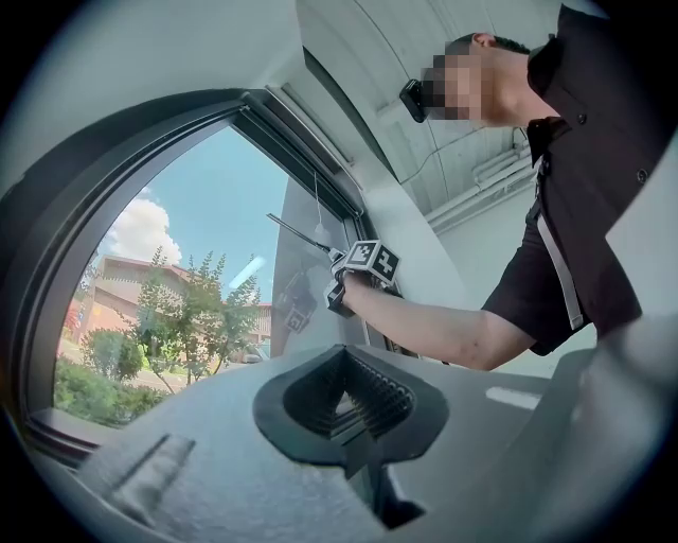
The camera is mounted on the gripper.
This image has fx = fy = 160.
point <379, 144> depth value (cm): 118
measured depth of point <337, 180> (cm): 65
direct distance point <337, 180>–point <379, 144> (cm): 95
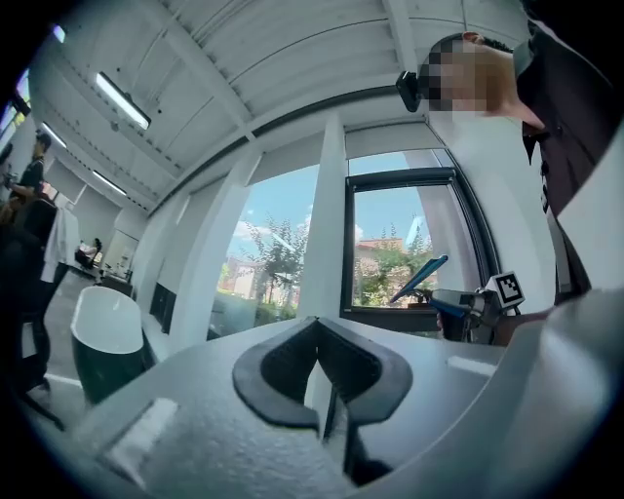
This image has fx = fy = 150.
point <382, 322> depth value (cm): 56
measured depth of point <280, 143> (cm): 136
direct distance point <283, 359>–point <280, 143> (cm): 177
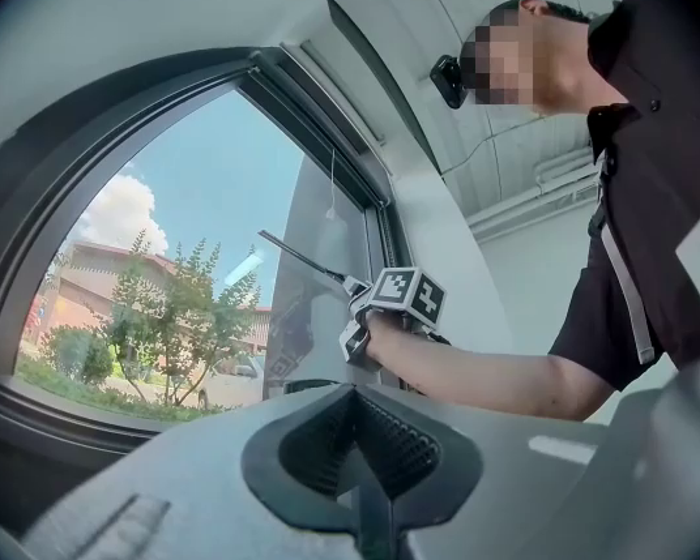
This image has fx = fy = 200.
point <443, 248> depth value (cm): 63
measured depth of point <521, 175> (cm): 160
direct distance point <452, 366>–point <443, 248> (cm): 51
